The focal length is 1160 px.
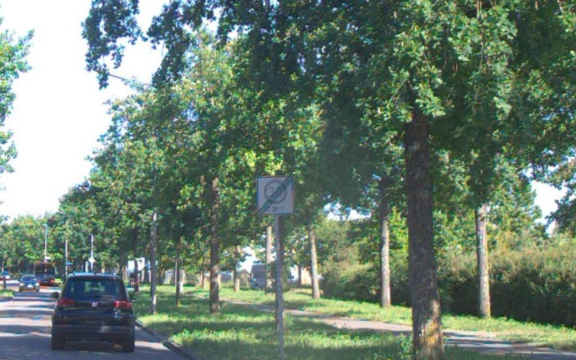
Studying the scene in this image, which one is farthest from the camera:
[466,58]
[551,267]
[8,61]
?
[551,267]

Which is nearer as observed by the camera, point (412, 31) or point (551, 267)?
point (412, 31)

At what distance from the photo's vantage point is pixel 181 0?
19573 mm

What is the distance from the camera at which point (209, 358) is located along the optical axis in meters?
21.6

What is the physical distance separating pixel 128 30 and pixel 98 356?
7301 mm

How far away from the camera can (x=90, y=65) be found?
18901mm

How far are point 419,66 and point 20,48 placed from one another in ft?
66.9

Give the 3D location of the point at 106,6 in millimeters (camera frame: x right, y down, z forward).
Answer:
(-2938, -2691, 18763)

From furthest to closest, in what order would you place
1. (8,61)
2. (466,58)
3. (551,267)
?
1. (551,267)
2. (8,61)
3. (466,58)

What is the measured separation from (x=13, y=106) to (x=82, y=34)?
14.5 meters

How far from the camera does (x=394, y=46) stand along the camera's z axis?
46.9 feet

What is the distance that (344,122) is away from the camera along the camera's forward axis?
1646 centimetres

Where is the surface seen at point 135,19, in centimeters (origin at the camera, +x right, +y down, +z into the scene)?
(-251, -253, 1922)

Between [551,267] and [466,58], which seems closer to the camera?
[466,58]

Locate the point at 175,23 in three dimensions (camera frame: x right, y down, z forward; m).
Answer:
(-1.85, -2.44, 19.04)

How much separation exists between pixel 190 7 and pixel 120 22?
1162mm

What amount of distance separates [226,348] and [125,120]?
621 inches

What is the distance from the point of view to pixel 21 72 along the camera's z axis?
107ft

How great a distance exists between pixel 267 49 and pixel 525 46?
3970mm

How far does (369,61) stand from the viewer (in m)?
16.6

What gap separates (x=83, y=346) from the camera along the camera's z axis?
26.3 m

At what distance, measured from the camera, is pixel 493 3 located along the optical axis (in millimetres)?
14232
